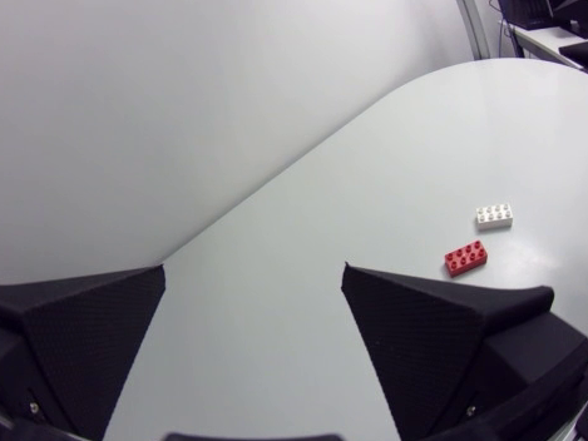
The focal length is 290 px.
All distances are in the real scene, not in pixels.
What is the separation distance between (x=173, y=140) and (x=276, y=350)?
1.808 ft

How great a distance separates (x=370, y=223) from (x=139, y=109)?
1.932 ft

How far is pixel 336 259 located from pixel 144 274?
439 mm

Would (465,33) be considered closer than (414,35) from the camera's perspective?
No

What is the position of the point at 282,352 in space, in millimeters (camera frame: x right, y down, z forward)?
(-12, 206, 412)

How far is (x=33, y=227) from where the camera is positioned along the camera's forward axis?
54.5 centimetres

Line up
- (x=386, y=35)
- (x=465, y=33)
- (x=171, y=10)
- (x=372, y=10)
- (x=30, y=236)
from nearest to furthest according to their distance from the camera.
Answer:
(x=171, y=10) → (x=30, y=236) → (x=372, y=10) → (x=386, y=35) → (x=465, y=33)

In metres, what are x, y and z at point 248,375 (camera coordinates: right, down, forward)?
(-0.063, 0.248, 0.403)

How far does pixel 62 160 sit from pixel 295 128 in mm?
660

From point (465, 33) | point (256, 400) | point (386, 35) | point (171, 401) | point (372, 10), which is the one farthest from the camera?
point (465, 33)

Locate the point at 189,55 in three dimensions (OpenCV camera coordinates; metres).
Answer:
(-0.246, -0.406, 0.583)

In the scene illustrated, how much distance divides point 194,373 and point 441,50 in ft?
4.548

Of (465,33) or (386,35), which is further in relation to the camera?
(465,33)

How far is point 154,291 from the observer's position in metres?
0.097

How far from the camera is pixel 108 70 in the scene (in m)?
0.501

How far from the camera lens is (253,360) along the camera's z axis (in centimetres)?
42.1

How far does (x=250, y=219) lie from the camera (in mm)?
723

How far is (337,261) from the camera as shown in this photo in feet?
1.641

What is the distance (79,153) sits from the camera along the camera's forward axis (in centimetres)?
54.8

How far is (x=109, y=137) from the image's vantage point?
1.881 ft

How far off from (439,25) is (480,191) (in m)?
0.932

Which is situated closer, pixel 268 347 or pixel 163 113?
pixel 268 347

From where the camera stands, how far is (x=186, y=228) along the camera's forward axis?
0.780m
